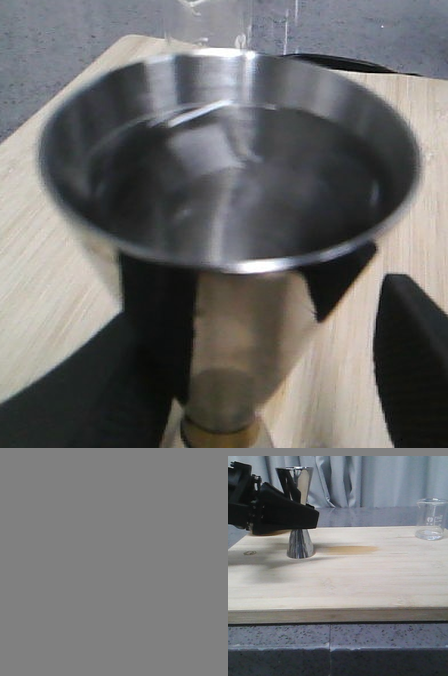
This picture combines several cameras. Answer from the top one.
- the jigger seen at 229,175 height off gripper centerline, wrist view: 3 centimeters up.
- the jigger seen at 229,175 depth (from camera): 11 centimeters.
- the jigger seen at 229,175 lateral offset: 1 centimeter left.
